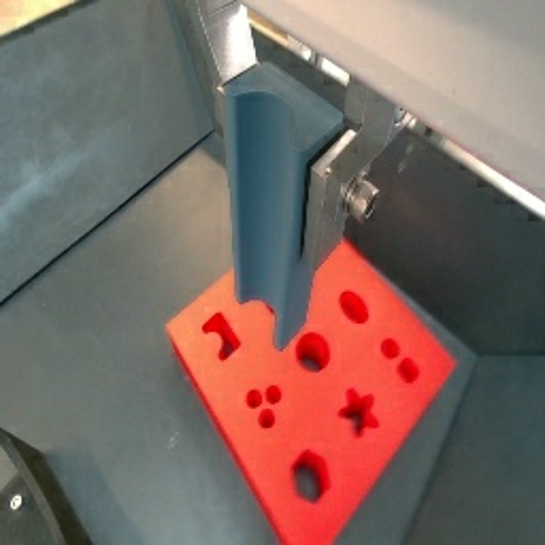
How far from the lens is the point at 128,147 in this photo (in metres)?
0.513

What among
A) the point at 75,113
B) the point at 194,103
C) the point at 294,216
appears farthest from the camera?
the point at 194,103

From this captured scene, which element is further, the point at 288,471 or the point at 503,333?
the point at 503,333

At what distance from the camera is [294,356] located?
36.0 centimetres

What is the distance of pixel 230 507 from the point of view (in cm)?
34.0

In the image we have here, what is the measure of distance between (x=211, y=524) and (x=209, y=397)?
0.315 ft

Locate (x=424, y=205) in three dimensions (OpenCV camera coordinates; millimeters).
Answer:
(193, -61, 403)

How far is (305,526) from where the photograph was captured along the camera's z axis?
29.1 cm

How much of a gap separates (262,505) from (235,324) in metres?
0.140

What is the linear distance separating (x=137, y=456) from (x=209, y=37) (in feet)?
1.126

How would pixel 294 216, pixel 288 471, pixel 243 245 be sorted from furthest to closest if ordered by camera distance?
1. pixel 288 471
2. pixel 243 245
3. pixel 294 216

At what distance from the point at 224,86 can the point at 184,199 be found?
0.421 metres

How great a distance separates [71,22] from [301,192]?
1.700 feet

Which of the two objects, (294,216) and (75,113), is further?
(75,113)

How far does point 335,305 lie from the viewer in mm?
390

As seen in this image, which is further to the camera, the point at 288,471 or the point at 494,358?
the point at 494,358

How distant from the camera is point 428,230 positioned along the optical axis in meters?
0.411

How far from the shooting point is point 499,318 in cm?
38.9

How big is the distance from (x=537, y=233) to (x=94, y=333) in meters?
0.507

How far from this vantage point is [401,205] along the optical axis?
42.4 centimetres

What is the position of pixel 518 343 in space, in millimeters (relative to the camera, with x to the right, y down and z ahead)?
(295, 63, 385)

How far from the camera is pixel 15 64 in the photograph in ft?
1.432

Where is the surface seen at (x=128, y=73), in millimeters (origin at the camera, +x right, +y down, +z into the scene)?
(-214, -233, 513)
